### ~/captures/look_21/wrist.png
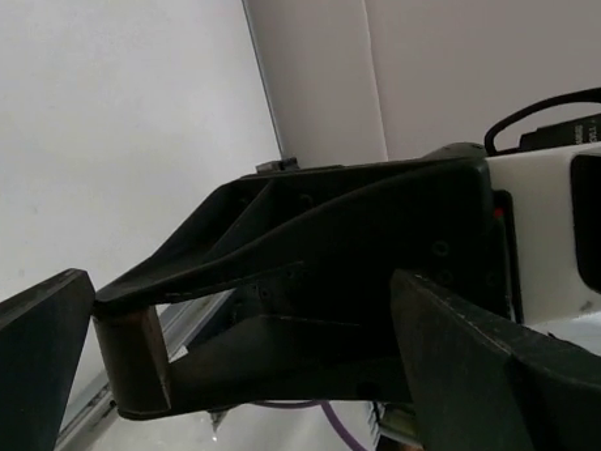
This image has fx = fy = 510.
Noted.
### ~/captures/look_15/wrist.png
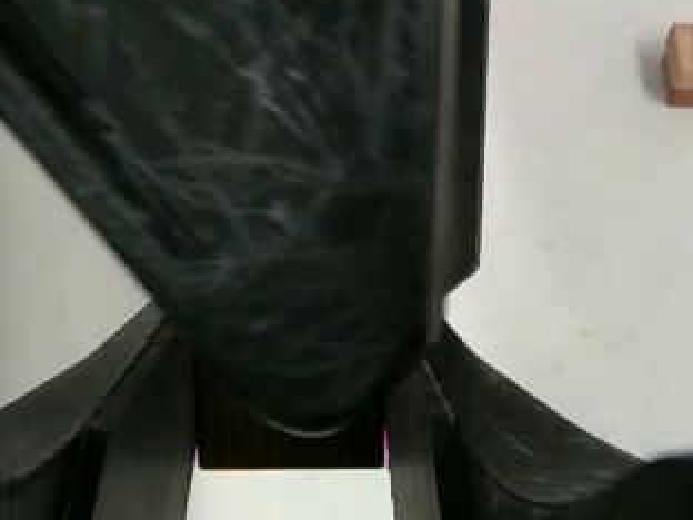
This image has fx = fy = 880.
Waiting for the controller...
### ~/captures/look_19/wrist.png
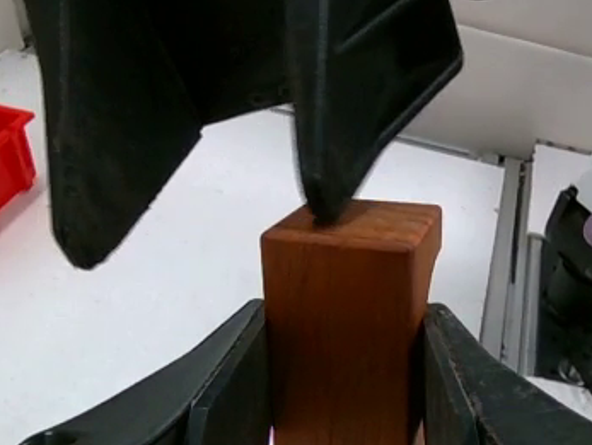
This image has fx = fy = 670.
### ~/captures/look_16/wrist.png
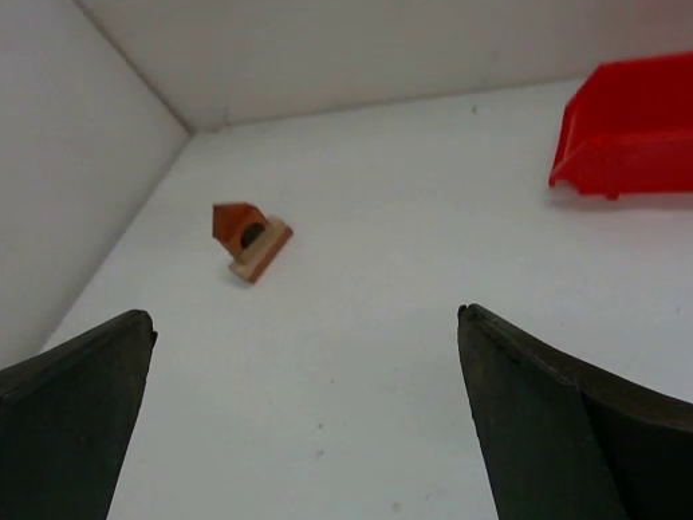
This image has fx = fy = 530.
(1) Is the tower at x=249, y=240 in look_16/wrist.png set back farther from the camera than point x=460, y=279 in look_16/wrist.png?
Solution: Yep
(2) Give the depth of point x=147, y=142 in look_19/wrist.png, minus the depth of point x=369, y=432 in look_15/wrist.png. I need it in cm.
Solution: 3.6
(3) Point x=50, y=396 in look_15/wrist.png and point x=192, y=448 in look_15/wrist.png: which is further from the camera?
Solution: point x=192, y=448 in look_15/wrist.png
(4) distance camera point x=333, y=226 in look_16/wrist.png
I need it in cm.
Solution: 68.1
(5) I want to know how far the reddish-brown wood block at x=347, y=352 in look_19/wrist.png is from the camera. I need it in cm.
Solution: 12.8
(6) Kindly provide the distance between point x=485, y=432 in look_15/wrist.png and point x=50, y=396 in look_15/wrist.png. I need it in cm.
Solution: 4.7
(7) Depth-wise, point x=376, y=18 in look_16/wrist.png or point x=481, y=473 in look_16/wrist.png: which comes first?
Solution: point x=481, y=473 in look_16/wrist.png
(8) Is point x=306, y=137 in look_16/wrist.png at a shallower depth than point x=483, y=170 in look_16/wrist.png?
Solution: Nope
